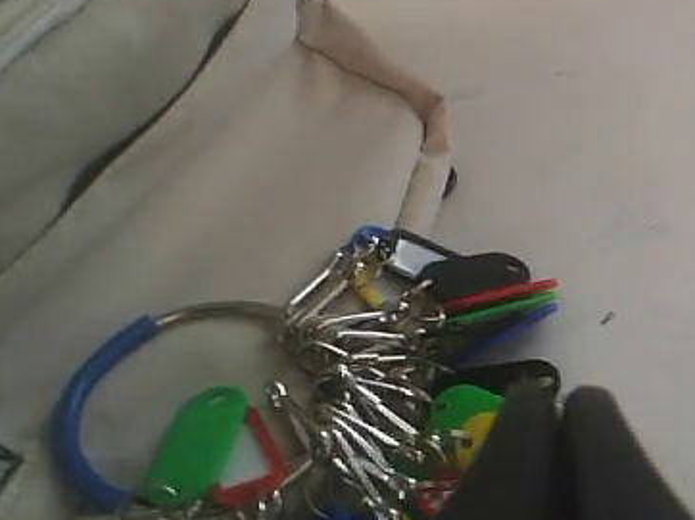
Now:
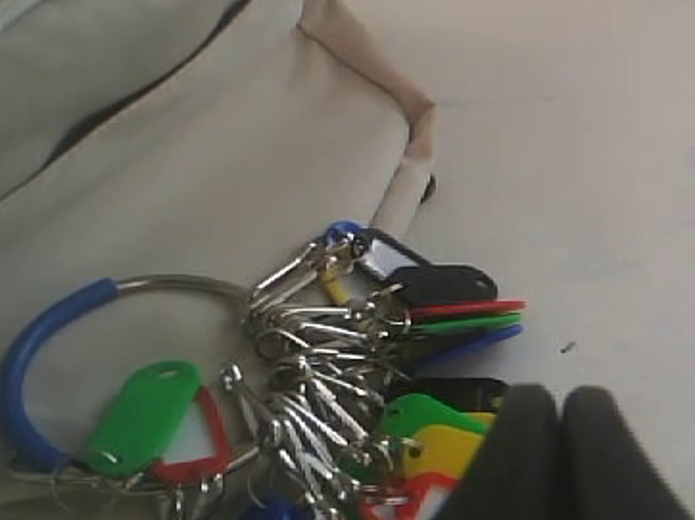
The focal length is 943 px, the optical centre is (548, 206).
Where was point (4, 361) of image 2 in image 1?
[56, 410]
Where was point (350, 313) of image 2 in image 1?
[385, 316]
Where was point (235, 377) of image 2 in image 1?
[280, 394]
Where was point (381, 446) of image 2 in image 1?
[432, 441]
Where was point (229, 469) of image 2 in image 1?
[285, 484]
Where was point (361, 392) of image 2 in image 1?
[407, 391]
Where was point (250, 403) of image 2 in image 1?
[298, 418]
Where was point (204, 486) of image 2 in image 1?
[261, 505]
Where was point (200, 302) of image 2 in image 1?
[238, 326]
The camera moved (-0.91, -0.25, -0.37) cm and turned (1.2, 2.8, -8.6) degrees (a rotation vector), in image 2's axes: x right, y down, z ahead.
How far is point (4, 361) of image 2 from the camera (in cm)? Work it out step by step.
Match in image 1: (56, 410)
Lens distortion: small
Corrected for the turn = (56, 410) rotated by (-1.2, -2.8, 8.6) degrees = (-34, 355)
Parallax in x = -34 − 4 = -38 px
Pixels from centre = -34 − 548 = -582 px
Depth = (focal length × move right − pixels from centre × move ahead) / parallax = (943 × (-0.91) − (-582) × (-0.37)) / (-38) = (-858.13 − 215.34) / (-38) = -1073.47 / (-38) = 28.2 cm
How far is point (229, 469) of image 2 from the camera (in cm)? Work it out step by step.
Match in image 1: (285, 484)
Lens distortion: small
Corrected for the turn = (285, 484) rotated by (-1.2, -2.8, 8.6) degrees = (192, 463)
Parallax in x = 192 − 229 = -37 px
Pixels from centre = 192 − 548 = -356 px
Depth = (focal length × move right − pixels from centre × move ahead) / parallax = (943 × (-0.91) − (-356) × (-0.37)) / (-37) = (-858.13 − 131.72) / (-37) = -989.85 / (-37) = 26.8 cm
